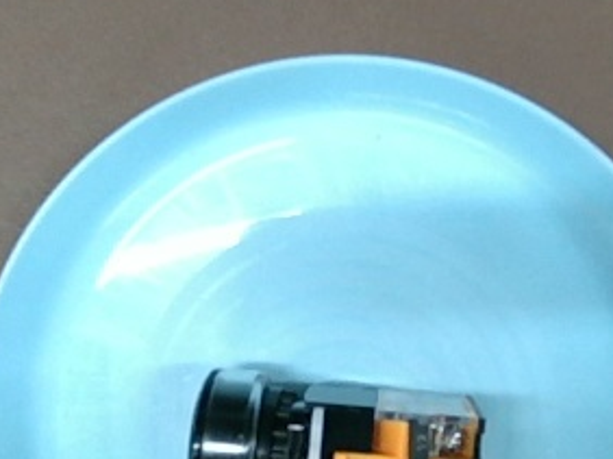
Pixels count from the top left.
camera to the spot at 298,35 distance pls -> 22.3 centimeters
camera to the spot at 309,368 distance pls -> 21.7 centimeters
camera to the spot at 420,264 distance pls -> 21.4 centimeters
camera to the spot at 472,66 distance pls -> 21.9 centimeters
camera to the spot at 464,107 distance pls -> 20.5 centimeters
camera to the spot at 322,364 distance pls -> 21.7 centimeters
Quick one: depth of the spot at 214,451? -> 19.2 centimeters
What is the direct line distance between the spot at 472,66 and the spot at 298,35? -> 4.5 centimeters
